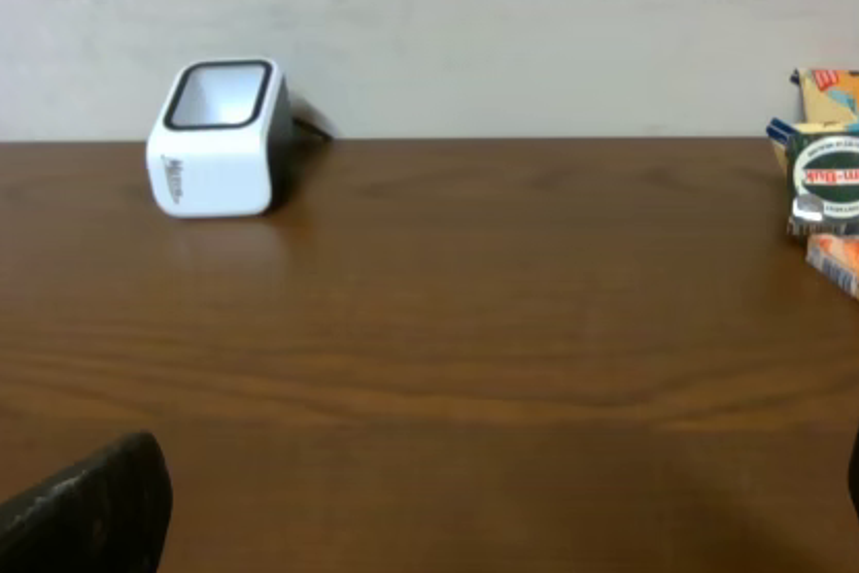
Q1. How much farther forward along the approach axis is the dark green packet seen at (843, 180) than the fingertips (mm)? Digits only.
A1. 322

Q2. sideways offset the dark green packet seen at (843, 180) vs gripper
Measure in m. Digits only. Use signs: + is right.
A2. +0.21

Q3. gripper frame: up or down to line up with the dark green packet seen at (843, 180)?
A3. down

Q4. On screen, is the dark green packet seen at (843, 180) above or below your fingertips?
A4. above

